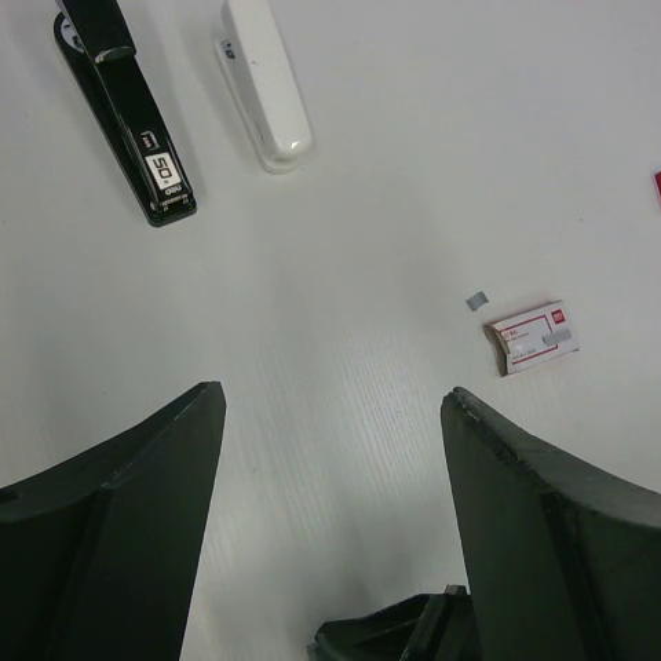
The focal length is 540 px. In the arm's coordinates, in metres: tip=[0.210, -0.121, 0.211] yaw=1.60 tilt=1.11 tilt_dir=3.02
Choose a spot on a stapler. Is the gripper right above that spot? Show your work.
Stapler: at (91, 30)
Where the gripper would land: (241, 427)
Offset right in the image ≈ -0.098 m
Offset up in the image ≈ 0.207 m
Image right, in the arm's axes = (cos(yaw), sin(yaw)) = (cos(1.60), sin(1.60)) = (-0.029, 1.000)
Image up, in the arm's axes = (-sin(yaw), cos(yaw)) = (-1.000, -0.029)
Move = offset right × image right + offset up × image up = -0.098 × (-0.029, 1.000) + 0.207 × (-1.000, -0.029) = (-0.204, -0.104) m
Target = tip + move = (0.210, -0.121) + (-0.204, -0.104) = (0.006, -0.225) m
Distance to move = √((-0.204)² + (-0.104)²) = 0.229 m
Lined up (within 0.02 m)? 0.229 ≥ 0.02, so no
